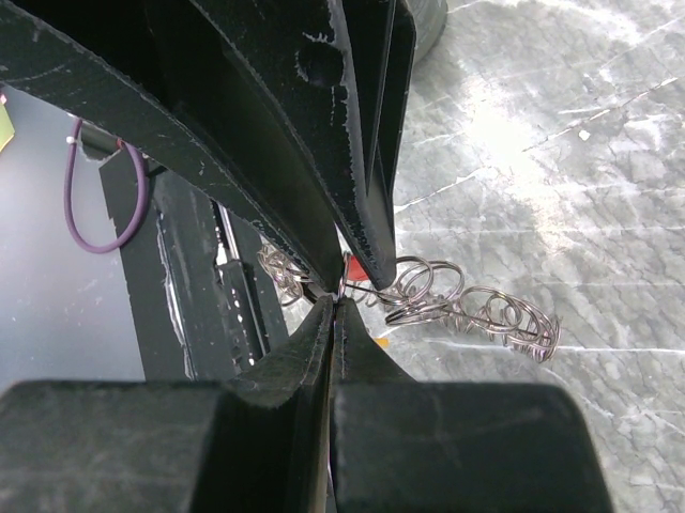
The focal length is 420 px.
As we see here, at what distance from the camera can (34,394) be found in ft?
0.110

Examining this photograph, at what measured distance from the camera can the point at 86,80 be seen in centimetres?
7.2

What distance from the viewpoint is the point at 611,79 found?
0.905ft

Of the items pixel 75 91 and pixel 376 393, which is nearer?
pixel 376 393

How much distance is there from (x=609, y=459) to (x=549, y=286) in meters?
0.106

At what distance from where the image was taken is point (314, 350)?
0.095 meters

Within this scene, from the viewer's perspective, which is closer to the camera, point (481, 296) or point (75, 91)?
point (75, 91)

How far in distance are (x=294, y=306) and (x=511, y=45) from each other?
0.257 metres

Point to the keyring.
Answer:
[471, 305]

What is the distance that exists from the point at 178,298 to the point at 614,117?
37.4cm

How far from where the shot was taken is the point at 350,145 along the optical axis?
8.7cm

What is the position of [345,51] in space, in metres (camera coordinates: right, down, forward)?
(-0.001, -0.033, 0.068)

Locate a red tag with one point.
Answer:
(353, 266)

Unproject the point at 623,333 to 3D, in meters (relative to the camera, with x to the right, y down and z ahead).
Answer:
(0.165, 0.048, 0.252)

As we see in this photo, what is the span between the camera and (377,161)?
123 millimetres

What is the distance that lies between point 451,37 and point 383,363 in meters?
0.313

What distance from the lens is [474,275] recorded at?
29.1 centimetres

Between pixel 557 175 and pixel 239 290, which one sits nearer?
pixel 557 175

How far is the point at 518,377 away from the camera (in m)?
0.270
